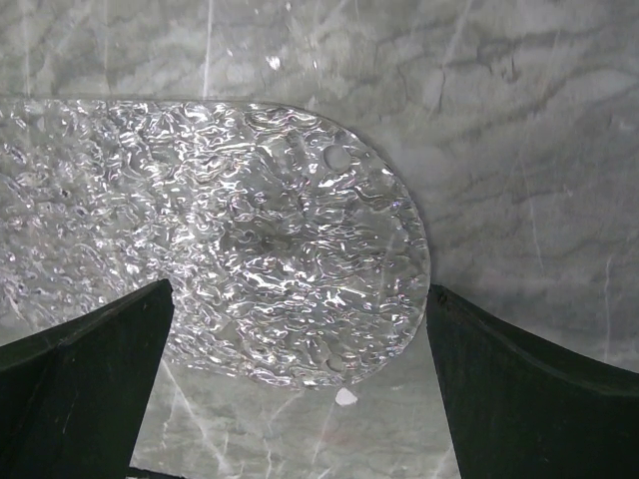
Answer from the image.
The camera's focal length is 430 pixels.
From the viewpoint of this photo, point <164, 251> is 18.0 centimetres away.
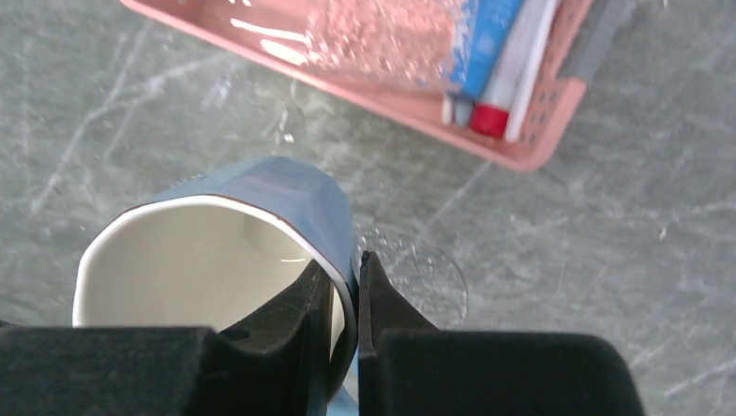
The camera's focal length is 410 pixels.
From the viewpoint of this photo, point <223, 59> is 33.2 centimetres away.
